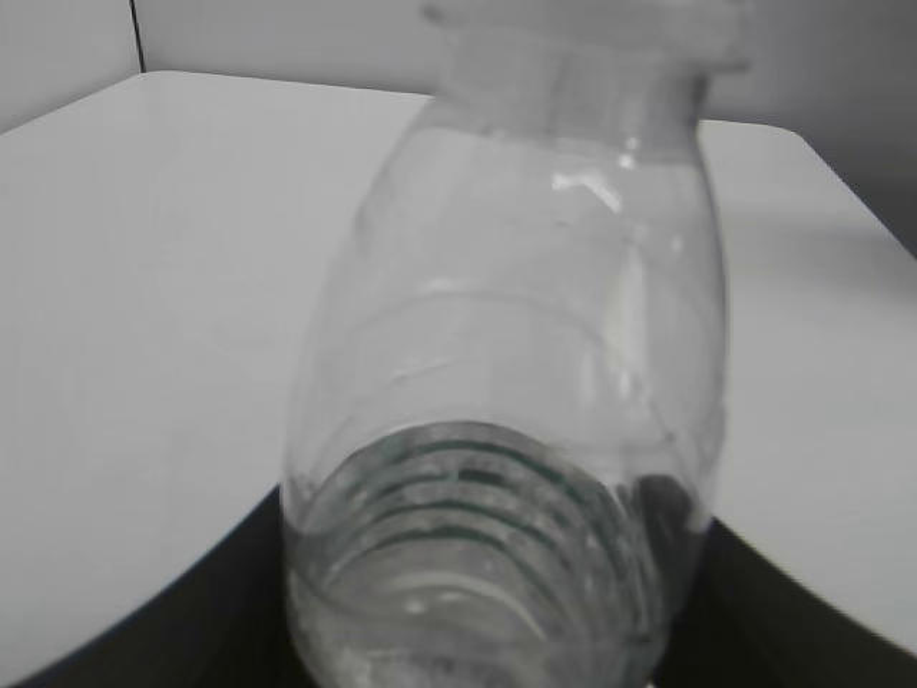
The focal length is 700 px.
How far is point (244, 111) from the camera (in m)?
0.608
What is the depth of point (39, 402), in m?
0.271
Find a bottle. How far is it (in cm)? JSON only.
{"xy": [463, 333], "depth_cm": 32.6}
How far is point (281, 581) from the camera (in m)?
0.097
